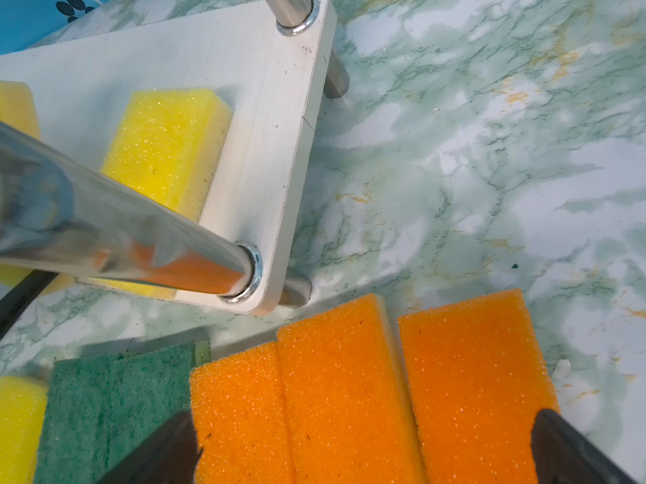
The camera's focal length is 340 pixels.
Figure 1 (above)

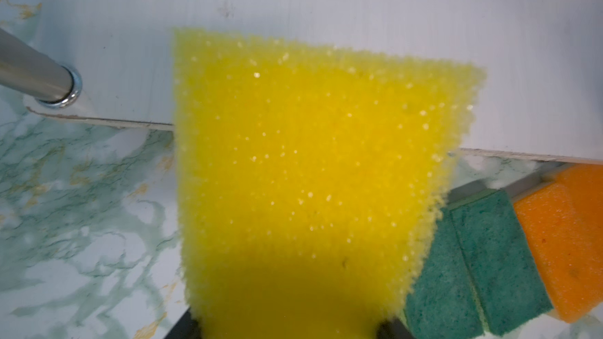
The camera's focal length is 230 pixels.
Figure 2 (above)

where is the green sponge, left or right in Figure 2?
right
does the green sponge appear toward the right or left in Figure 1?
left
